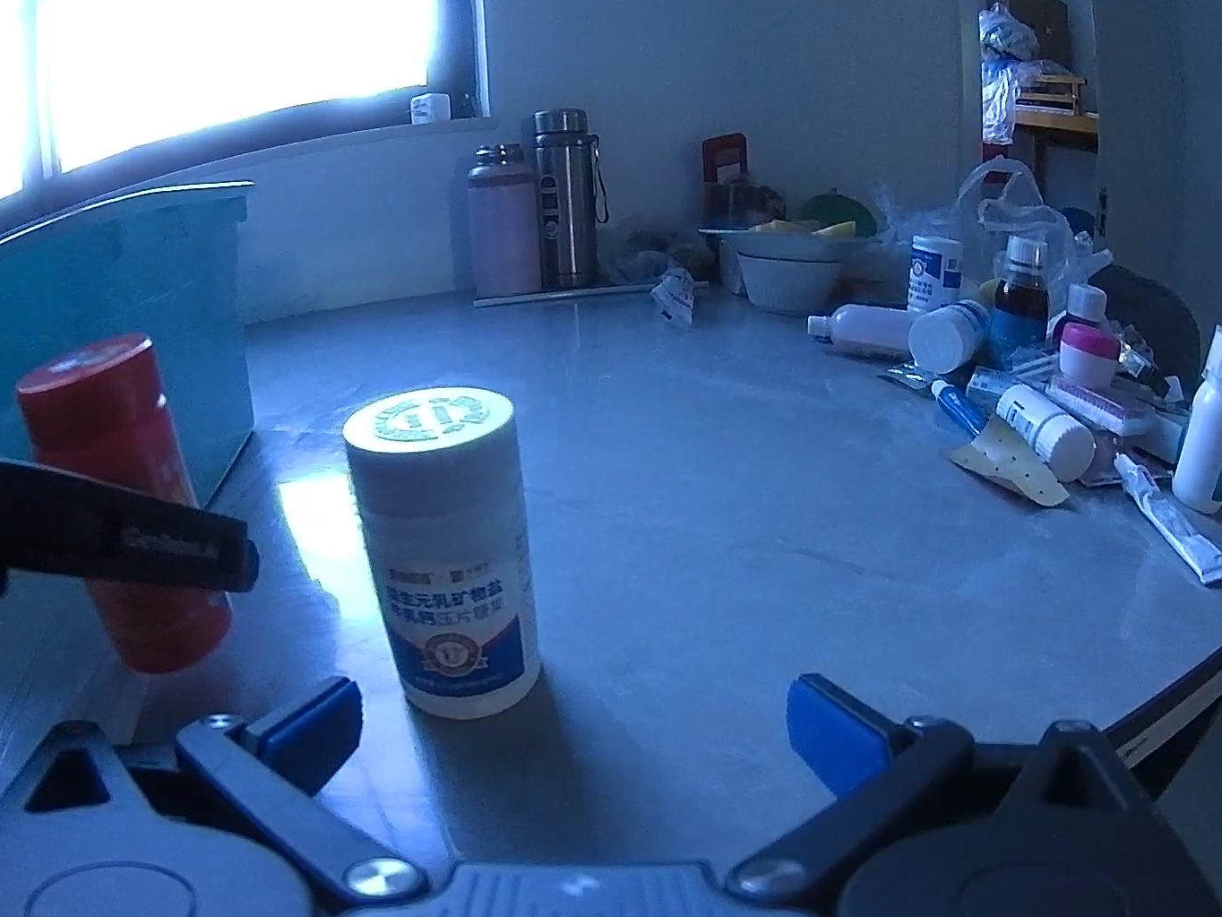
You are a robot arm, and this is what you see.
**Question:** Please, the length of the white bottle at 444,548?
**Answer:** around 10.0cm

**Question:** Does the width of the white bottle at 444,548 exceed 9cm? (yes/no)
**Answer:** no

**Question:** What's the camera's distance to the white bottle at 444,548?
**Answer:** around 16.8cm

